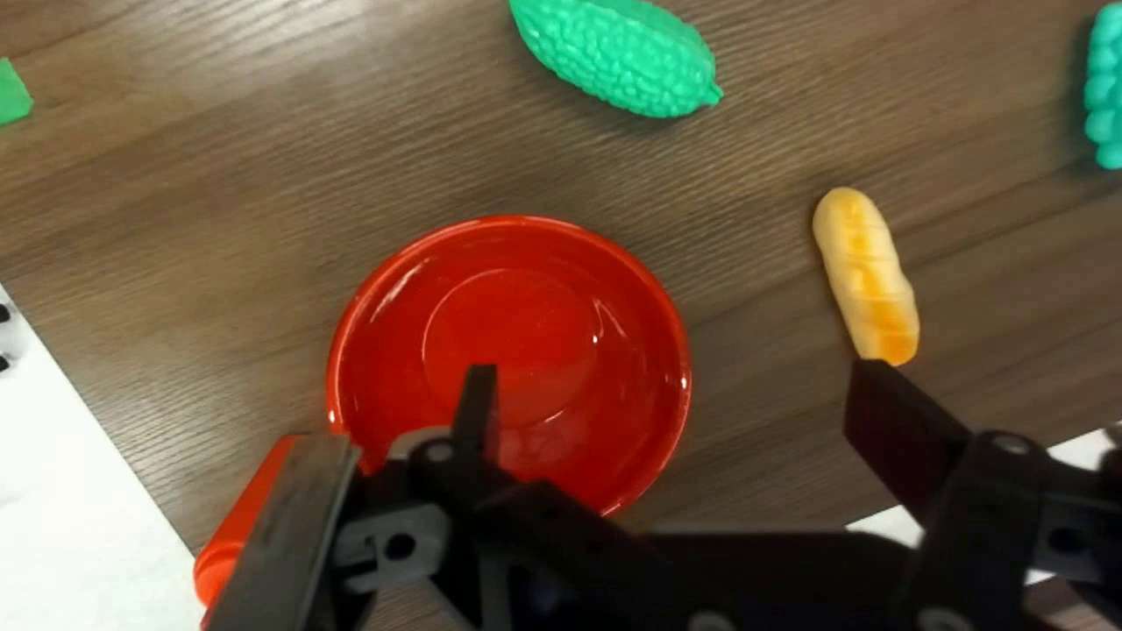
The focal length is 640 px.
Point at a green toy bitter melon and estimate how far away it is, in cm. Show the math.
Location: (623, 56)
Opposite edges: (538, 59), (714, 59)
Size in the image = 714 − 538 = 176 px
Real size ≈ 7.4 cm
Depth = focal length × real size ÷ size in the image = 640 × 7.4 ÷ 176 = 26.9 cm
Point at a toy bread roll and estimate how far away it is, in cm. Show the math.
Location: (869, 280)
Opposite edges: (831, 189), (901, 364)
Size in the image = √((901 − 831)² + (364 − 189)²) = 188 px
Real size ≈ 10.1 cm
Depth = focal length × real size ÷ size in the image = 640 × 10.1 ÷ 188 = 34.4 cm
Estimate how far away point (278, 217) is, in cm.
30.8
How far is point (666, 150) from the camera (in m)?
0.32
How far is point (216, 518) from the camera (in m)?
0.35
